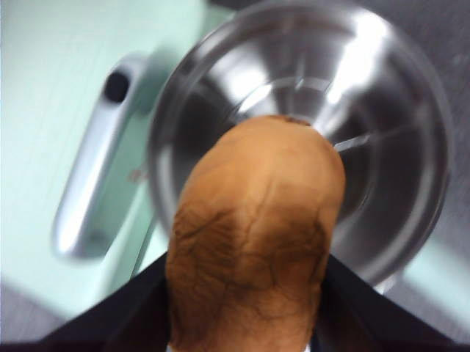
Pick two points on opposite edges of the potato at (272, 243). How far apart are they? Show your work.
Actual span ~ 4.4 cm
Edge pixels: (173, 221), (328, 256)
Apparent span = sqrt((328 - 173)**2 + (256 - 221)**2) = 159 px
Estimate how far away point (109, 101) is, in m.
0.20
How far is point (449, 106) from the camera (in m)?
0.28
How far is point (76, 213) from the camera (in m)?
0.21
